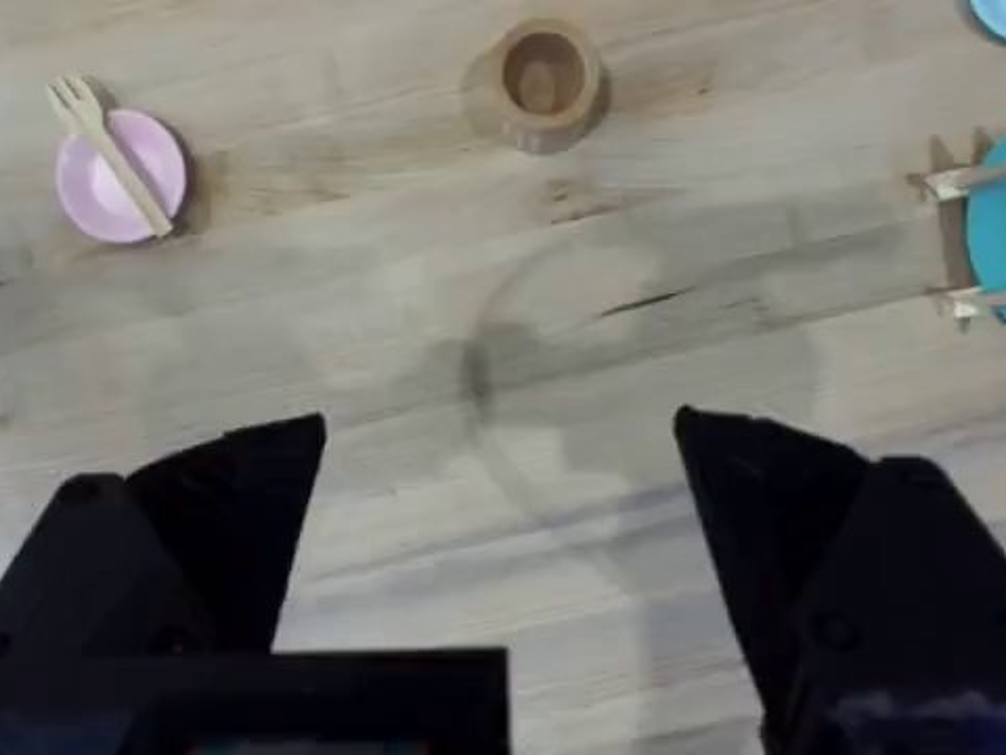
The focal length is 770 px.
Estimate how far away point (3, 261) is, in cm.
47.8
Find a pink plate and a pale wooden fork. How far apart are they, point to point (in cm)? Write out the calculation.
Pink plate: at (95, 200), depth: about 46.8 cm
Pale wooden fork: at (72, 95), depth: about 46.7 cm
Gap in the image plane: about 6.5 cm
Depth gap = 46.8 - 46.7 = 0.1 cm
Straight-line distance = sqrt(gap in the image plane^2 + depth gap^2) = sqrt(6.5^2 + 0.1^2) = 6.5 cm
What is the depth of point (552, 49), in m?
0.412
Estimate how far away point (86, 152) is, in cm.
46.5
